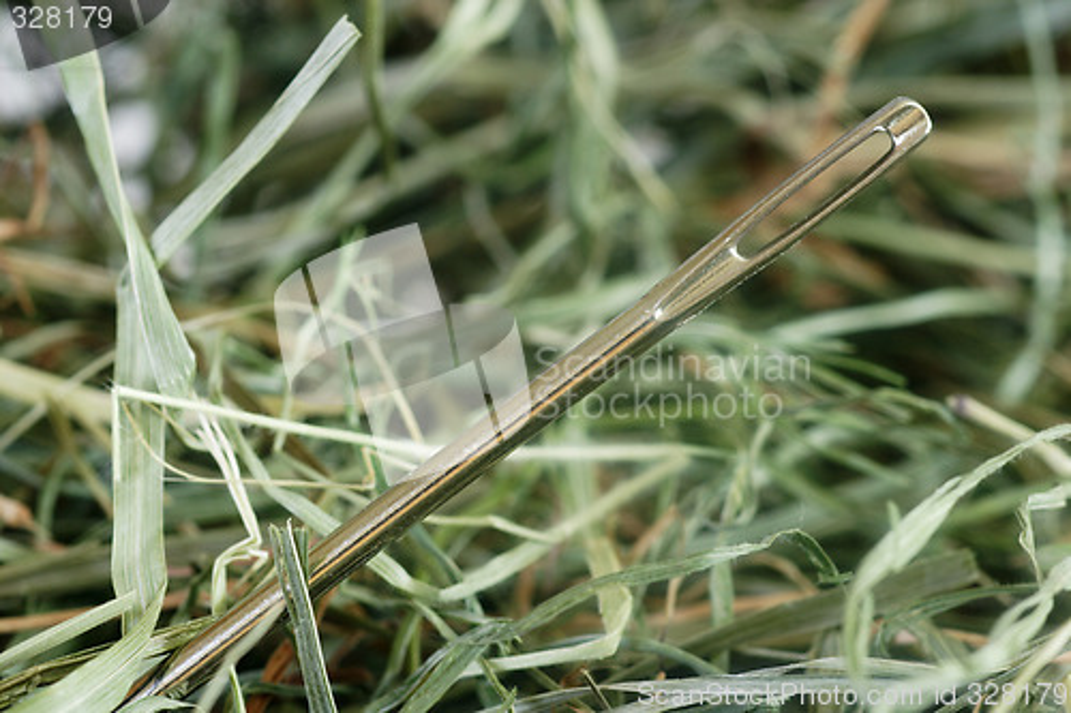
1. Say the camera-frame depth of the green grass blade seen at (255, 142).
Depth: 7.7 centimeters.
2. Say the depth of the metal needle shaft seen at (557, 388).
Depth: 7.0 centimeters.
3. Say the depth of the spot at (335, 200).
Depth: 10.8 centimeters.
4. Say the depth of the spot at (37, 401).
Depth: 8.8 centimeters.
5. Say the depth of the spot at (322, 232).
Depth: 10.9 centimeters.
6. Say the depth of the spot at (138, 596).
Depth: 7.3 centimeters.
